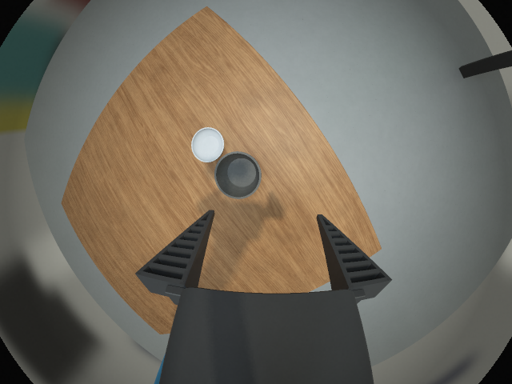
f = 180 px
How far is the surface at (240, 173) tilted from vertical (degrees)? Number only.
90
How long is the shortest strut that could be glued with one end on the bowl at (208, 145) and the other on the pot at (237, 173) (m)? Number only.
0.014
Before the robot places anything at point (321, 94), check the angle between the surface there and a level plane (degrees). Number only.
0
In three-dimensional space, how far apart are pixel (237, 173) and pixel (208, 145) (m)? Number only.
0.104
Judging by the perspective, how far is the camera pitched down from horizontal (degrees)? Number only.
75
